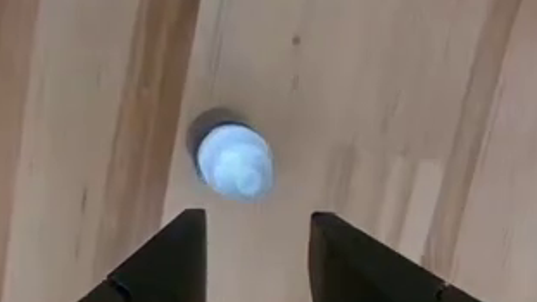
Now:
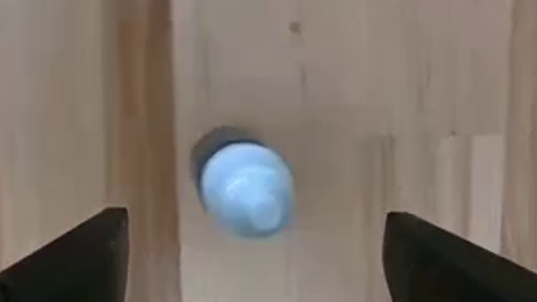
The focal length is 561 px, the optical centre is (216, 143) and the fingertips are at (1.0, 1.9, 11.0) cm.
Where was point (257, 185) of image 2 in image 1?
[246, 160]
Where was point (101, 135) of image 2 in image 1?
[119, 95]
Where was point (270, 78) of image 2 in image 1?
[268, 77]
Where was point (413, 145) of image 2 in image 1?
[371, 157]
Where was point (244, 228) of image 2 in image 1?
[231, 191]
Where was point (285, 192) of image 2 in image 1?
[266, 170]
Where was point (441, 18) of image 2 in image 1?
[414, 58]
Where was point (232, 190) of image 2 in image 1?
[225, 161]
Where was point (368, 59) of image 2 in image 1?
[350, 79]
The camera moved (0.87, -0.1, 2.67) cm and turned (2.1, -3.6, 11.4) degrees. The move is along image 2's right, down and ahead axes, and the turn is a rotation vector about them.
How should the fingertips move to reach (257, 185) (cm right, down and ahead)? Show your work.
Same point in image 1: (246, 160)
Lens distortion: small
Without the rotation = (246, 160) rotated by (-2.1, 3.6, -11.4) degrees = (286, 171)
Shift in x = 286 - 257 = 29 px
Pixels from centre = 286 - 216 = 70 px
Depth = (focal length * move right - pixels from centre * move ahead) / shift = (561 * 0.87 - 70 * 2.67) / 29 = (488.07 - 186.9) / 29 = 301.17 / 29 = 10.4 cm
Right of the camera = (x - centre x) * depth / focal length = (257 - 216) * 10.4 / 561 = 0.8 cm
Down from the camera = (y - centre y) * depth / focal length = (185 - 143) * 10.4 / 561 = 0.8 cm
Offset = (right, down, depth) - fingertips = (0.8, 0.8, 10.4) - (1.0, 1.9, 11.0) = (-0.2, -1.1, -0.6) cm
If I closed now, would that point be between the fingertips? maybe
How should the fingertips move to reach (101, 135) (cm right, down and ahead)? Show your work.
Same point in image 1: (119, 95)
Lens distortion: small
Without the rotation = (119, 95) rotated by (-2.1, 3.6, -11.4) degrees = (149, 132)
Shift in x = 149 - 101 = 48 px
Pixels from centre = 149 - 216 = -67 px
Depth = (focal length * move right - pixels from centre * move ahead) / shift = (561 * 0.87 - (-67) * 2.67) / 48 = (488.07 - (-178.89)) / 48 = 666.96 / 48 = 13.9 cm
Right of the camera = (x - centre x) * depth / focal length = (101 - 216) * 13.9 / 561 = -2.8 cm
Down from the camera = (y - centre y) * depth / focal length = (135 - 143) * 13.9 / 561 = -0.2 cm
Offset = (right, down, depth) - fingertips = (-2.8, -0.2, 13.9) - (1.0, 1.9, 11.0) = (-3.8, -2.1, 2.9) cm
If I closed now, would that point be between the fingertips? no
